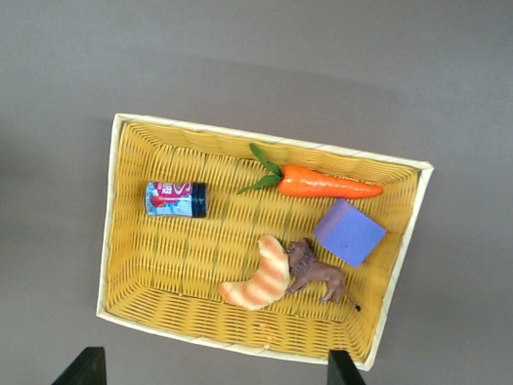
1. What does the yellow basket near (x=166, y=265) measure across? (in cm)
38.3
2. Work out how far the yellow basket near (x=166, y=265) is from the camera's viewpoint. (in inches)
22.1
